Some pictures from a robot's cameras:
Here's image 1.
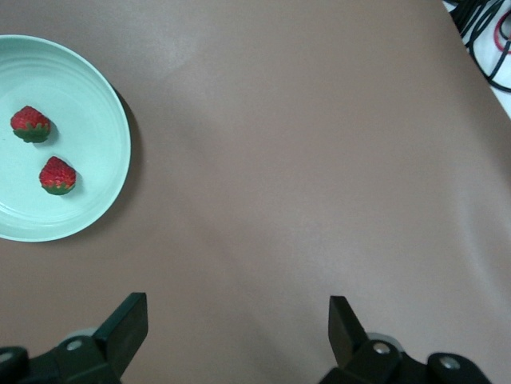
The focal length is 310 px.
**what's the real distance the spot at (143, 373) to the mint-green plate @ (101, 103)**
311 mm

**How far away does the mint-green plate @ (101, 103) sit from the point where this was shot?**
318 mm

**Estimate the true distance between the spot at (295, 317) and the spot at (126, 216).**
229 mm

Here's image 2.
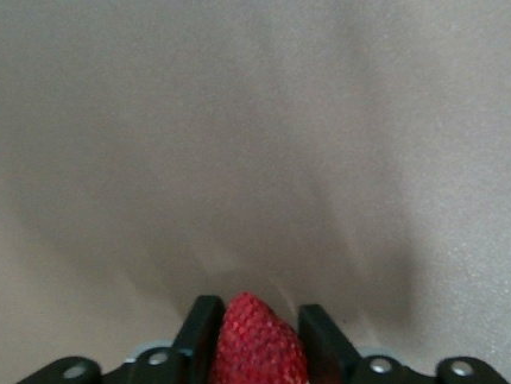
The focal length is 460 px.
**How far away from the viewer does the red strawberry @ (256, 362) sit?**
133 mm

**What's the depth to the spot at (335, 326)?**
140 mm

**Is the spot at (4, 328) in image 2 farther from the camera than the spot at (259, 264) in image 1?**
No

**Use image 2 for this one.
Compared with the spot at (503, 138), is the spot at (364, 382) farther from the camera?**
No

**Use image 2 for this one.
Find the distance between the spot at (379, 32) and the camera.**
131 mm

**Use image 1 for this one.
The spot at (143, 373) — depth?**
366 mm

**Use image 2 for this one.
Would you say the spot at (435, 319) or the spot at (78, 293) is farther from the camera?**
The spot at (78, 293)

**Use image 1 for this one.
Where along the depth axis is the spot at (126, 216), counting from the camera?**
340 mm

